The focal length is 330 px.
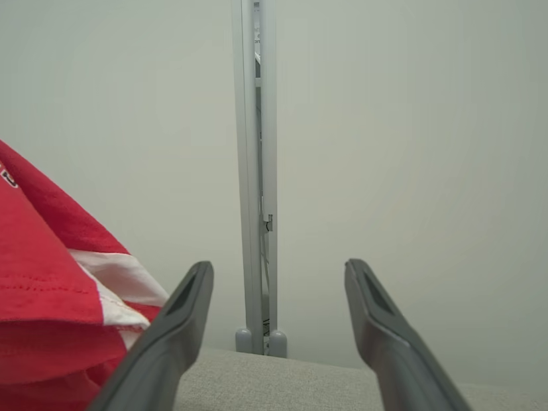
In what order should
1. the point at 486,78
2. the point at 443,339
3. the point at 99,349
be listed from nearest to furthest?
the point at 99,349
the point at 486,78
the point at 443,339

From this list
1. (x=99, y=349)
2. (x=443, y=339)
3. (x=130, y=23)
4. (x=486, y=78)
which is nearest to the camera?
(x=99, y=349)

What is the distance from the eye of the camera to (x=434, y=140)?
1.801 ft

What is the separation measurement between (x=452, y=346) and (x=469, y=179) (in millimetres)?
311

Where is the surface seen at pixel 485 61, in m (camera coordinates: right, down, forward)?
(0.323, -0.220, 0.515)

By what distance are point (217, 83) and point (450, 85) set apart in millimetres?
398

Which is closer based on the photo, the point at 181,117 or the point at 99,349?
the point at 99,349

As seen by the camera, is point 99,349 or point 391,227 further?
point 391,227

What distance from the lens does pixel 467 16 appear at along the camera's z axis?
514mm

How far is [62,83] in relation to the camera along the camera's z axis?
715 millimetres

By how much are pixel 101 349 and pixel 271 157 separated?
52.7 cm

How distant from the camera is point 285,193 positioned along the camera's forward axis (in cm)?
63.4

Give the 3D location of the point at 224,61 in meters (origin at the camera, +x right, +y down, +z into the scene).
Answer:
(-0.089, -0.260, 0.622)

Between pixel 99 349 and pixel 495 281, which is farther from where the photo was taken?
pixel 495 281

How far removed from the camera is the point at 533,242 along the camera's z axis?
526 millimetres

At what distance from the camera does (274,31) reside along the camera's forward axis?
59.6cm

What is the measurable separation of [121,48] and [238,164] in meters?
0.324

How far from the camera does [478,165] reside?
1.755 ft

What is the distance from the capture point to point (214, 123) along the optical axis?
64.5 centimetres

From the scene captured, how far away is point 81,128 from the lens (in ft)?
2.365

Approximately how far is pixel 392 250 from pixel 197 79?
19.04 inches

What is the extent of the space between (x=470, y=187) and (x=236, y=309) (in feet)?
1.662

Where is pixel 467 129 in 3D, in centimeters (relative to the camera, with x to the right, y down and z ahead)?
(31.0, -12.1, 53.4)
